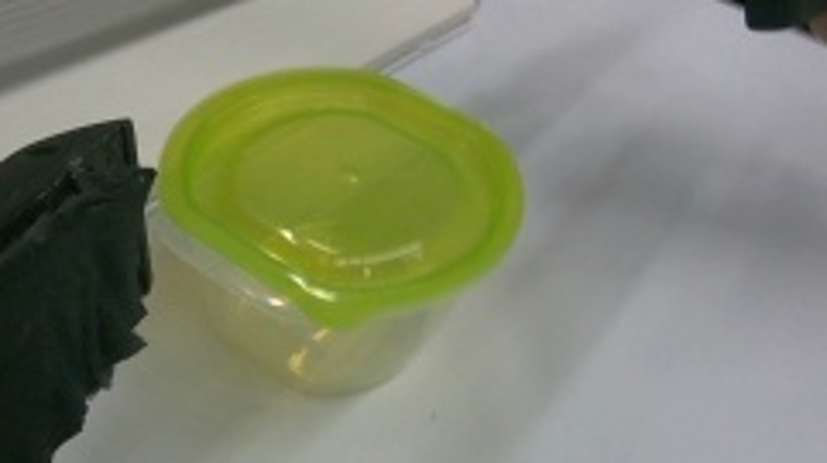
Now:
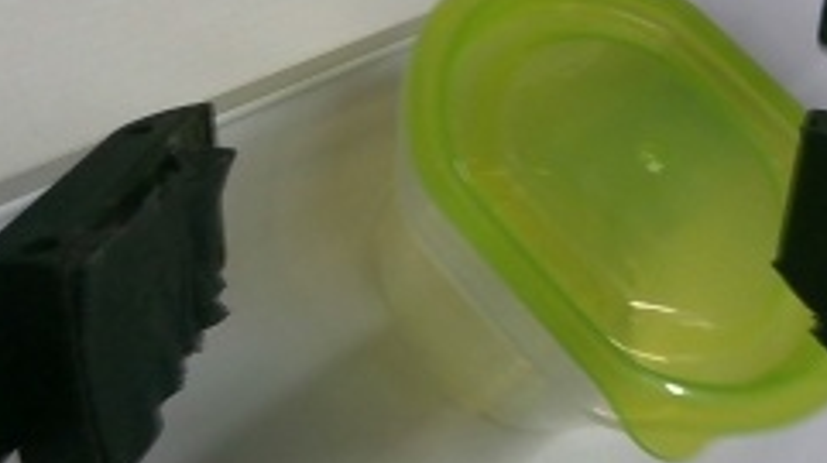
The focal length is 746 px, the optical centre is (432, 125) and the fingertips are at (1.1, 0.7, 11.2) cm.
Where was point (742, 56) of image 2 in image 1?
[422, 93]
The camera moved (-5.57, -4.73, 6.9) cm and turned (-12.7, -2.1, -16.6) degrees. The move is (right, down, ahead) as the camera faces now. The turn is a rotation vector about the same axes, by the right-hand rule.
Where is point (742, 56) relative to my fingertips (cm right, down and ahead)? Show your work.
In image 1: (422, 93)
Lens distortion: small
Without the rotation = (422, 93) rotated by (12.7, 2.1, 16.6) degrees = (484, -72)
Disparity in x = 484 - 742 = -258 px
Pixels from centre = 484 - 432 = 52 px
Depth = (focal length · move right - pixels from centre · move ahead) / disparity = (746 · (-5.57) - 52 · 6.9) / (-258) = (-4155.22 - 358.8) / (-258) = -4514.02 / (-258) = 17.5 cm
Right of the camera = (x - centre x) · depth / focal length = (742 - 432) · 17.5 / 746 = 7.3 cm
Down from the camera = (y - centre y) · depth / focal length = (56 - 125) · 17.5 / 746 = -1.6 cm
From the fingertips = (right, down, depth) - fingertips = (7.3, -1.6, 17.5) - (1.1, 0.7, 11.2) = (6.2, -2.3, 6.3) cm
Would the fingertips close on that exact spot? no
